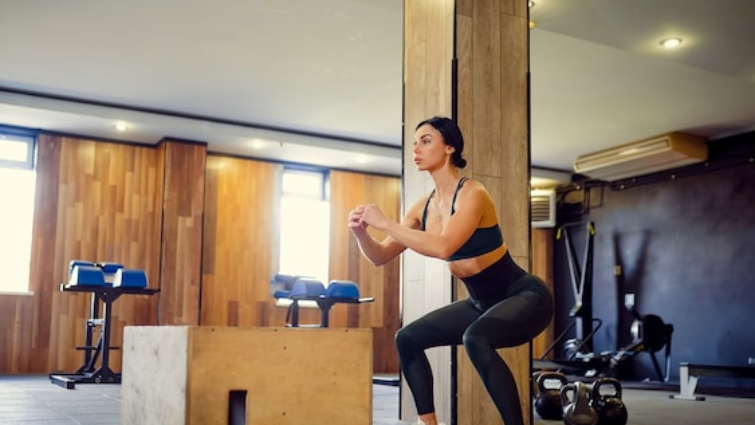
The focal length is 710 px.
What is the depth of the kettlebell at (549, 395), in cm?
420.7
